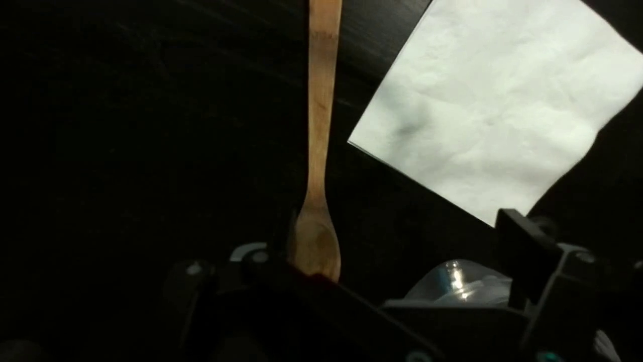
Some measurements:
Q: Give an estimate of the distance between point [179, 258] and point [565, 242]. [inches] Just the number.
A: 13.0
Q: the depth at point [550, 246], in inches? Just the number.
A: 4.9
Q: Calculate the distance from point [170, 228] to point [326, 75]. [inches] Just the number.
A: 6.8
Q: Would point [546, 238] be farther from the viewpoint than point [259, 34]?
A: No
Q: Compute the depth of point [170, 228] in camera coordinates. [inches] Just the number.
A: 11.6
